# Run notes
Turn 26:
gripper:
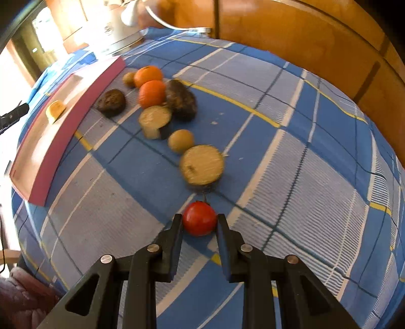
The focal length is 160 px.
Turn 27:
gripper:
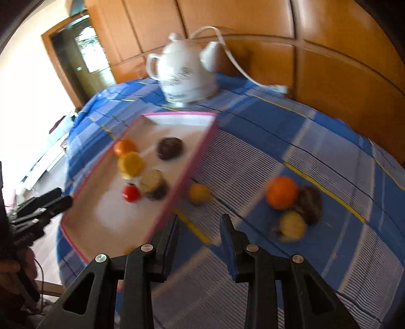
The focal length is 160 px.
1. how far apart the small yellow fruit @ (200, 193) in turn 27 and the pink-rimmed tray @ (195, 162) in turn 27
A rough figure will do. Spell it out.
five centimetres
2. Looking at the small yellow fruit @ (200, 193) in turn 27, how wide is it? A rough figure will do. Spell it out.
three centimetres
